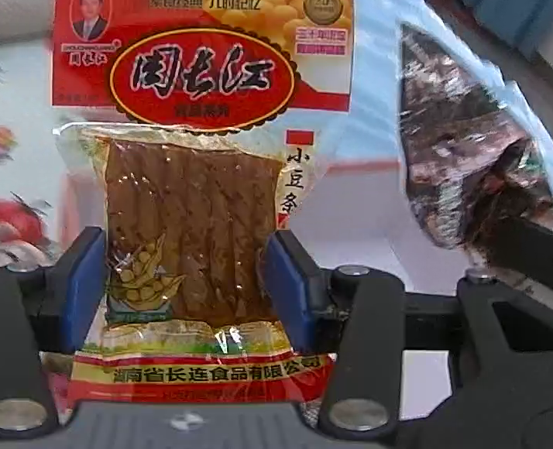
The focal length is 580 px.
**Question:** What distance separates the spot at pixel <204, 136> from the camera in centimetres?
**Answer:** about 15.0 cm

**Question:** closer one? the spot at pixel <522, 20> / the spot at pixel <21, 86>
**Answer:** the spot at pixel <21, 86>

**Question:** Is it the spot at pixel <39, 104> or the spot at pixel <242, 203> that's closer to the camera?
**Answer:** the spot at pixel <242, 203>

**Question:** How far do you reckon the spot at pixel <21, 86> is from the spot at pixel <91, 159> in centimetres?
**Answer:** about 48.0 cm

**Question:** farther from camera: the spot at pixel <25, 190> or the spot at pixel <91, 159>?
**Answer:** the spot at pixel <25, 190>

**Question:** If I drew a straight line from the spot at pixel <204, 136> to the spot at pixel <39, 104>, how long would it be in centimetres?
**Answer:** about 46.1 cm

